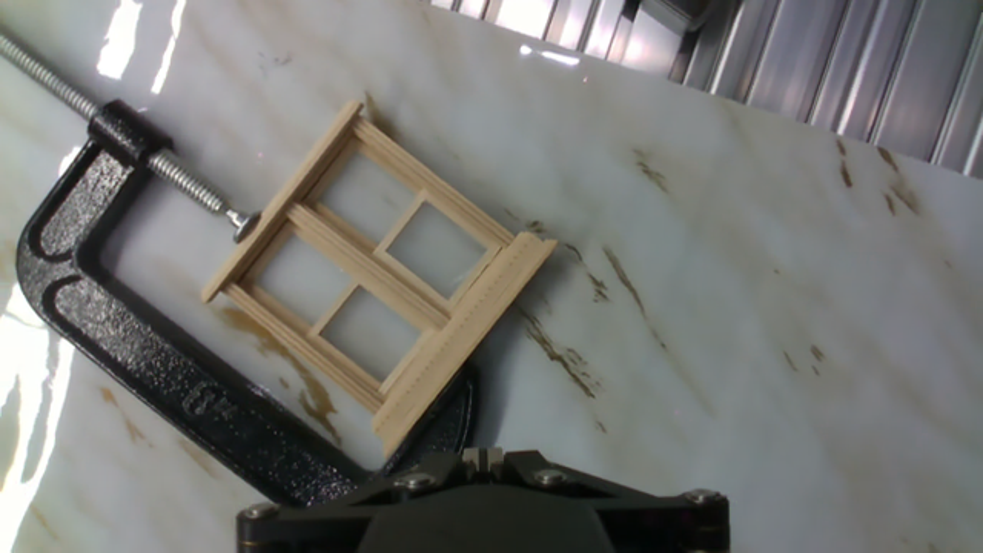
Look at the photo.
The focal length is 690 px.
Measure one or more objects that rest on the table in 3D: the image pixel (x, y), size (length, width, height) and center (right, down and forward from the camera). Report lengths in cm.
wooden window frame: [450, 329]; [14.8, 14.5, 2.0]; [-6.8, -0.2, 41.5] cm

